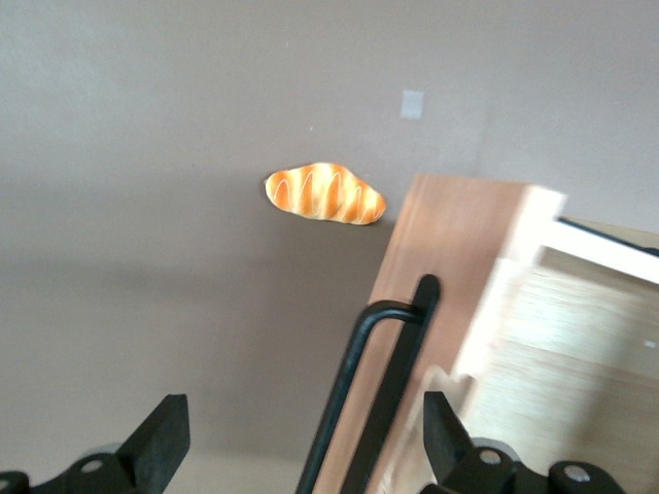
wrist frame vert delta from the gripper axis to the bread roll at 324,195: Up by 0.069 m.
gripper-frame in-plane fingertip move to the handle at 386,382: Right by 0.042 m and down by 0.029 m.
gripper tip distance to the drawer at 577,341: 0.245 m.
the handle at 386,382 forward offset from fingertips along the tool axis: 0.053 m.
fingertips to the bread roll at 324,195 along approach axis: 0.276 m.
